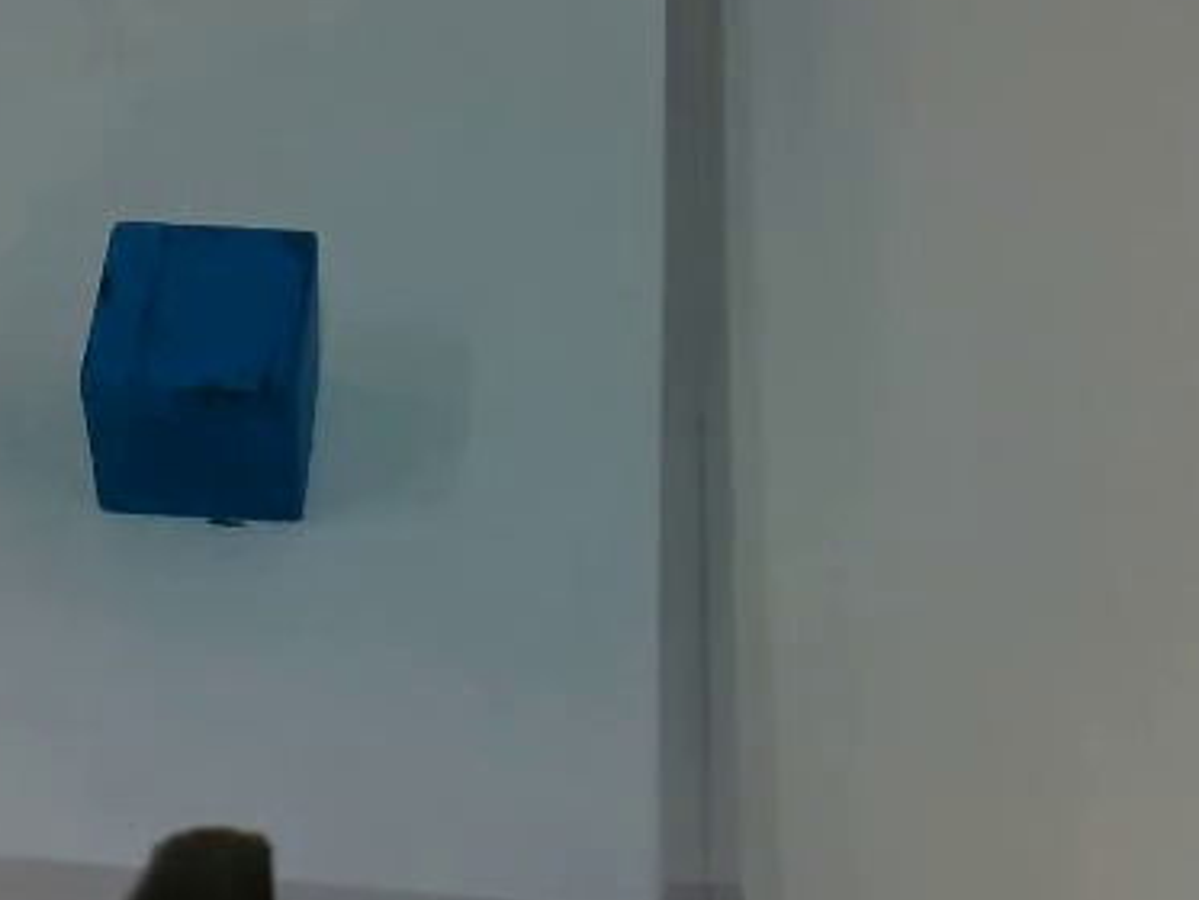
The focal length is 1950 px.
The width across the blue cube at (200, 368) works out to 0.052 metres.
